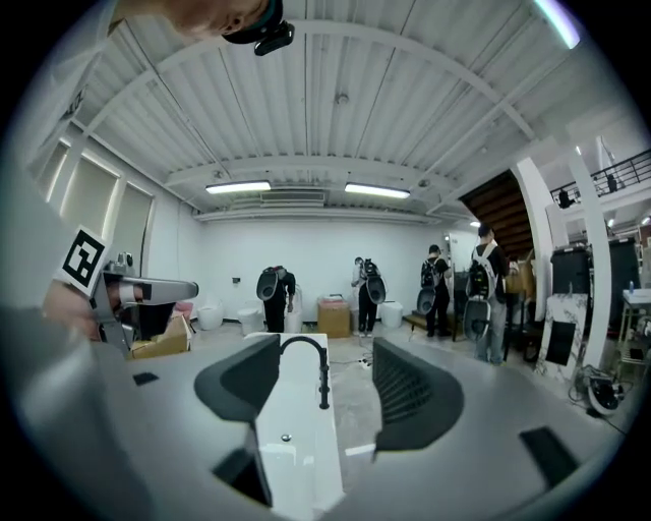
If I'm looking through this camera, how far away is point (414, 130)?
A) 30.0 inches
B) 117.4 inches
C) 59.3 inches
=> C) 59.3 inches
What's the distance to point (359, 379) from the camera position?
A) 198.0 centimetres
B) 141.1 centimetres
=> B) 141.1 centimetres
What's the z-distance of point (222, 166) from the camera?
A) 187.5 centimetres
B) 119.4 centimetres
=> A) 187.5 centimetres
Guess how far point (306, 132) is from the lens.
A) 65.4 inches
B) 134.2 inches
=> A) 65.4 inches
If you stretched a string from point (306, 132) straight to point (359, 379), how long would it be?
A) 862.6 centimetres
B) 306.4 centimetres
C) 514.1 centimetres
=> B) 306.4 centimetres
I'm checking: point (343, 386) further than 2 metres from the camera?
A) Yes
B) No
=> B) No
